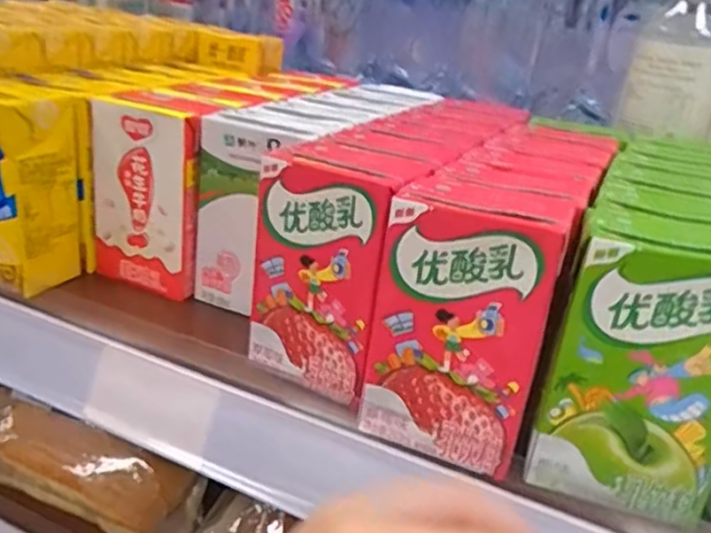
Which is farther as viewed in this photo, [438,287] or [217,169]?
[217,169]

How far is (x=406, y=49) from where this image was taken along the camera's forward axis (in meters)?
0.561

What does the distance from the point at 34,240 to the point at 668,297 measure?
0.306m

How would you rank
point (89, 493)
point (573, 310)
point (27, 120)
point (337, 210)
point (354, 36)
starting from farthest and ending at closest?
1. point (354, 36)
2. point (89, 493)
3. point (27, 120)
4. point (337, 210)
5. point (573, 310)

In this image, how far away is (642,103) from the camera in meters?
0.475

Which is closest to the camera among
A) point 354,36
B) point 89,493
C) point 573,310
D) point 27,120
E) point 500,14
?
point 573,310

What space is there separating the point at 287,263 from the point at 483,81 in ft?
0.997

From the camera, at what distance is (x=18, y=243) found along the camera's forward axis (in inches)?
13.88

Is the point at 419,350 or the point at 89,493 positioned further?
the point at 89,493

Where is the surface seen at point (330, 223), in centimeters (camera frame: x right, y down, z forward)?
(-1.1, -1.8, 28.6)

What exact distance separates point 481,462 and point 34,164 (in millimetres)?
261

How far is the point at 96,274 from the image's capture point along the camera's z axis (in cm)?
40.4

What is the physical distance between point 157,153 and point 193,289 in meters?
0.080

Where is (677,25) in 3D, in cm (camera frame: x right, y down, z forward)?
(21.8, -16.3, 46.7)

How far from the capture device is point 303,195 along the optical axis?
286 mm

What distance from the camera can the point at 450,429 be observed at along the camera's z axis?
0.900 feet

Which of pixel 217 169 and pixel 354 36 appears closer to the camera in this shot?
pixel 217 169

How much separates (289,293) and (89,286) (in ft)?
0.499

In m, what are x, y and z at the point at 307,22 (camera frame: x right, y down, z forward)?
(-0.040, -0.204, 0.563)

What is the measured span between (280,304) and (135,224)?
12.3cm

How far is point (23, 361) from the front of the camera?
0.350 meters

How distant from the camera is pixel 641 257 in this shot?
0.234 meters

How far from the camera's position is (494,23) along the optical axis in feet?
1.694
